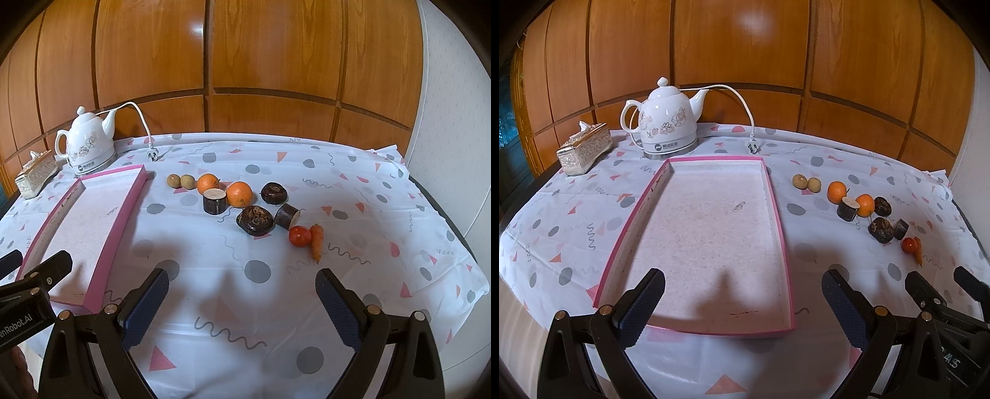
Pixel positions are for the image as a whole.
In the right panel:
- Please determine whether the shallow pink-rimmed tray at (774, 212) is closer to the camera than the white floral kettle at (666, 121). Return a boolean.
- true
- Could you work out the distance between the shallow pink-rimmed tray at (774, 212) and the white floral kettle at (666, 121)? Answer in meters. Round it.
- 0.32 meters
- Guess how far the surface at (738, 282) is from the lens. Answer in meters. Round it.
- 0.19 meters
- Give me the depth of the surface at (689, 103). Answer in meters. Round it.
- 0.39 meters
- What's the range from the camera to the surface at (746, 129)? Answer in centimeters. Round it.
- 49 centimeters
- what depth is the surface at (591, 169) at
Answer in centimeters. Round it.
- 40 centimeters
